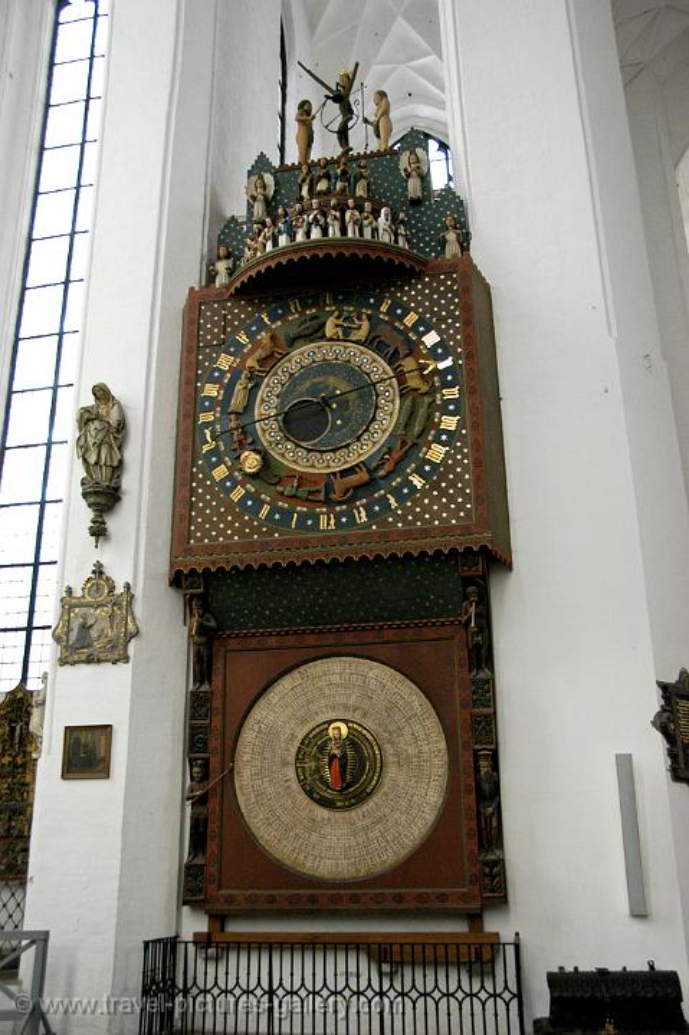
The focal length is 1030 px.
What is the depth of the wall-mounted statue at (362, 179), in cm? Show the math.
Opposite edges: (362, 158), (362, 199)
Physical span ~ 38.6 cm
Span in pixels = 199 - 158 = 41 px
Depth = focal length * physical span / span in pixels = 1030 * 38.6 / 41 = 969.7 cm
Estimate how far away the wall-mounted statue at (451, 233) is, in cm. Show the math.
Opposite edges: (450, 214), (453, 258)
Physical span ~ 39.5 cm
Span in pixels = sqrt((453 - 450)**2 + (258 - 214)**2) = 44 px
Depth = focal length * physical span / span in pixels = 1030 * 39.5 / 44 = 924.7 cm
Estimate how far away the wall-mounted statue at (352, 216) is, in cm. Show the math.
Opposite edges: (352, 199), (352, 238)
Physical span ~ 34.2 cm
Span in pixels = 238 - 199 = 39 px
Depth = focal length * physical span / span in pixels = 1030 * 34.2 / 39 = 903.2 cm
